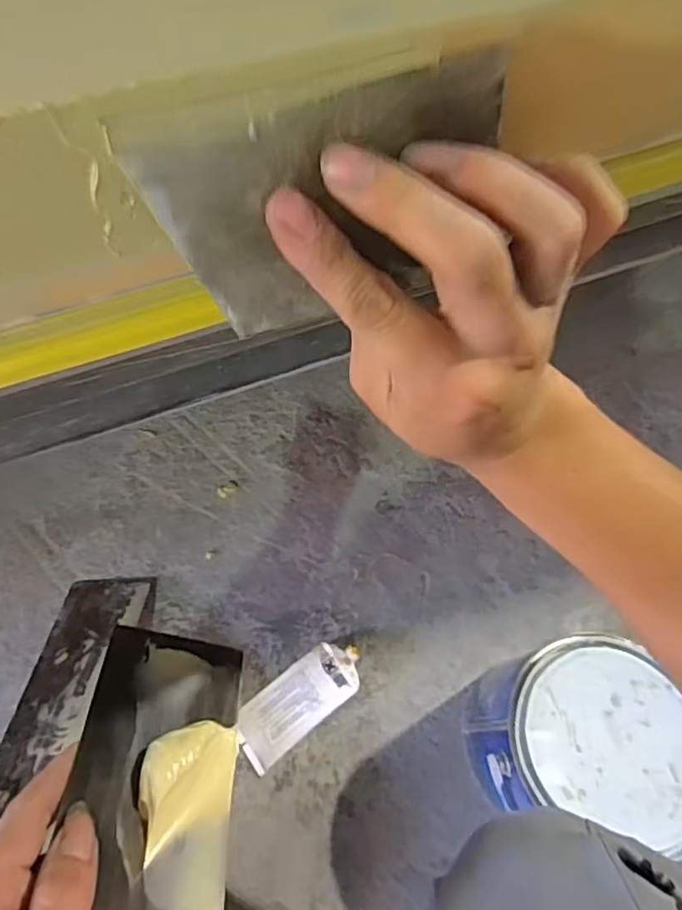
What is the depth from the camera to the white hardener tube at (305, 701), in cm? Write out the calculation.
Edge pixels: (242, 751), (356, 649)
Real span across the line of sight ≈ 14.7 cm
Span in pixels = sqrt((356 - 242)^2 + (751 - 649)^2) = 153 px
Focal length ≈ 620 px
Distance = focal length * real span / span in pixels = 620 * 14.7 / 153 = 59.6 cm
